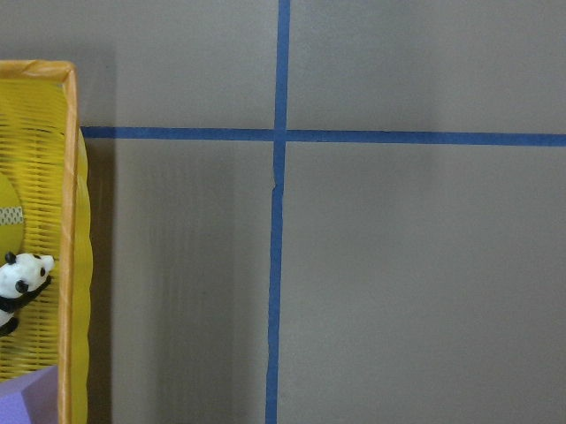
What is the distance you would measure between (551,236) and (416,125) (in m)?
0.14

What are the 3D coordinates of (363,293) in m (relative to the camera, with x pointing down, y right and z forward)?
(0.071, 0.068, 0.349)

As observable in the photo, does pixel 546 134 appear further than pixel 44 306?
No

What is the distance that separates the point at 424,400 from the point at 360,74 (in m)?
0.28

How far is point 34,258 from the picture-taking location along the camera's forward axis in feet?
1.04

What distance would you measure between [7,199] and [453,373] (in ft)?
1.34

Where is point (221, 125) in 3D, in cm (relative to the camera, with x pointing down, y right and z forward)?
(-7.4, -5.4, 35.4)

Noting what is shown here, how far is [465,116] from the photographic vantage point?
34.2 cm

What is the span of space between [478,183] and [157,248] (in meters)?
0.28

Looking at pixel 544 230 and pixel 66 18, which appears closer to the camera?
pixel 544 230

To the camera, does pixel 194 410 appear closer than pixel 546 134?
No

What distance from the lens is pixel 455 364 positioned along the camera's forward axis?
346 mm

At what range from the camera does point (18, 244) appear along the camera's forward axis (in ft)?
1.17

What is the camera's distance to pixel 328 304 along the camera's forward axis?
13.84 inches

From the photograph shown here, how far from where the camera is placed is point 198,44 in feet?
1.16

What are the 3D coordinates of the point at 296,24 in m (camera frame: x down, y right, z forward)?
(-0.159, 0.011, 0.349)

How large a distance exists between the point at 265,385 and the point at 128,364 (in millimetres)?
123

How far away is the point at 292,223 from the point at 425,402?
190mm

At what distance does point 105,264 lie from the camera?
361mm

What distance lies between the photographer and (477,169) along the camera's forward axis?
1.122 feet

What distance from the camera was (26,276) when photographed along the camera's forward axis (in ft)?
1.02
